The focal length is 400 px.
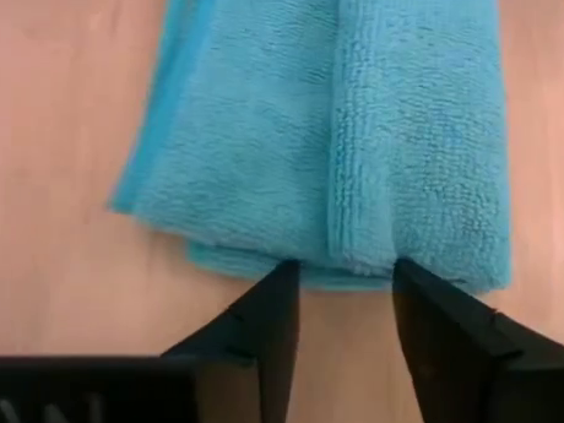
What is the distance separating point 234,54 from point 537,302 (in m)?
0.124

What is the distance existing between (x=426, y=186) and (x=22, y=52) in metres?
0.129

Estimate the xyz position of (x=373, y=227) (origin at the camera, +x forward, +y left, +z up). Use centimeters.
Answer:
(9.8, -2.3, -0.4)

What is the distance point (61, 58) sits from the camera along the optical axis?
12.9 cm

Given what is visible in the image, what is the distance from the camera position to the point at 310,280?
11.4 cm

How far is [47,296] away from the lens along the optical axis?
0.110 metres

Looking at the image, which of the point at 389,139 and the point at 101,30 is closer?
the point at 389,139

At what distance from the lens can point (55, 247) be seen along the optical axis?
11.3 centimetres

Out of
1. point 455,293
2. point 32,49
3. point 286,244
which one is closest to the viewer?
point 455,293

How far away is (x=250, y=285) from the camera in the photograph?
11.3 cm

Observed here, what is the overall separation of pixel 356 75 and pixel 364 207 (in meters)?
0.037

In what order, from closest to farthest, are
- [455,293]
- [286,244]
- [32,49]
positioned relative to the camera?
[455,293] → [286,244] → [32,49]

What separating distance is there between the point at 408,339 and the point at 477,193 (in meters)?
0.044

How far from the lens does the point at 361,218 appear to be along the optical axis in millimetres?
98

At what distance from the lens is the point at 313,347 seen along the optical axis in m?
0.113

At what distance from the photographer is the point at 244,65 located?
0.120 m

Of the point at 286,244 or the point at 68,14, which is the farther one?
the point at 68,14

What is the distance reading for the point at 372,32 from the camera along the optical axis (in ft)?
0.360

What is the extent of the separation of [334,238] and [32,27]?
11.8 centimetres

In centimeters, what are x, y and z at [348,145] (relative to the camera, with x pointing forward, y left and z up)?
(10.1, -1.7, 1.7)

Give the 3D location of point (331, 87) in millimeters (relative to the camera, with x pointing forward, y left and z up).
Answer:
(119, -15, 37)

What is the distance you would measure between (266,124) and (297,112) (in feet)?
0.033

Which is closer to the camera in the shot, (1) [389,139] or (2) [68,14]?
(1) [389,139]
